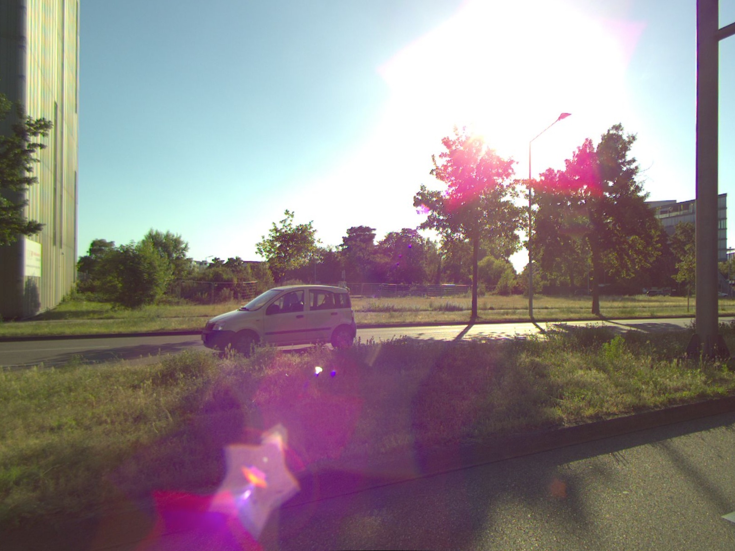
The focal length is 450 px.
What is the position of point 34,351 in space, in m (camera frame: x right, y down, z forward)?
(-7.67, 1.68, 10.73)

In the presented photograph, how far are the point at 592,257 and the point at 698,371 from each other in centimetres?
2310

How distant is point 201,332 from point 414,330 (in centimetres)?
724

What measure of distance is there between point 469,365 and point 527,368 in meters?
0.85

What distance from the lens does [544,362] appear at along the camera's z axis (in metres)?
6.83

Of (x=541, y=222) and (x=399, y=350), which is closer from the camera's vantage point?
(x=399, y=350)

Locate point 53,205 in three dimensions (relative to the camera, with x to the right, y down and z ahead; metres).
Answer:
(-18.83, -4.03, 27.95)

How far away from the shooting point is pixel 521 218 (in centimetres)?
2263

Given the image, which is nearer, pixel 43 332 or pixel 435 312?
pixel 43 332

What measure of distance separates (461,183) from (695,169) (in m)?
13.9

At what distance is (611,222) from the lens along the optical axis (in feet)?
82.1

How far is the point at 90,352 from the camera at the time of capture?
10.3 meters

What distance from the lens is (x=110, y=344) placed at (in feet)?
38.9

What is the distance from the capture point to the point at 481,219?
21434mm

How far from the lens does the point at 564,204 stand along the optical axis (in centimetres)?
2857

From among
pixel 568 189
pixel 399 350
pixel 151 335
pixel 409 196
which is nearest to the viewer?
pixel 399 350

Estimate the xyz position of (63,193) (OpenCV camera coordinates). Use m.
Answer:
(-20.64, -5.39, 31.67)

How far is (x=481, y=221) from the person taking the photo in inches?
843

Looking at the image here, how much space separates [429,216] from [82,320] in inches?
618

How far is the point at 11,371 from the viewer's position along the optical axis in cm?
794

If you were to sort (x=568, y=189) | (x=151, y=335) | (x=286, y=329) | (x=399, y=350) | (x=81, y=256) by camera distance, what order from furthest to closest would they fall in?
(x=81, y=256) → (x=568, y=189) → (x=151, y=335) → (x=286, y=329) → (x=399, y=350)

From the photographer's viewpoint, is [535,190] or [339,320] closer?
[339,320]

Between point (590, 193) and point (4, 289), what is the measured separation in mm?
29514
